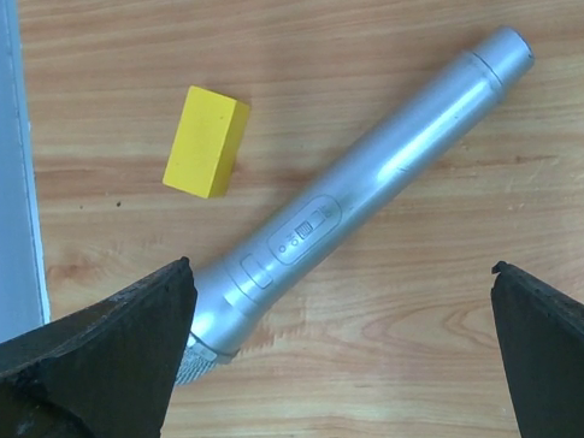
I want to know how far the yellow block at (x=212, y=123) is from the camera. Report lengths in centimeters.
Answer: around 24.9 cm
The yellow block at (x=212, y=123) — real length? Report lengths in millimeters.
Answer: around 49 mm
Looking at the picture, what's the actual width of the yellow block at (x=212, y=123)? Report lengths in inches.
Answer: around 1.2 in
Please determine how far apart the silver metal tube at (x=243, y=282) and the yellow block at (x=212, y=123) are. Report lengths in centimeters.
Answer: around 7.7 cm
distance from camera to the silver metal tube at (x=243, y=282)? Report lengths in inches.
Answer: around 9.5 in
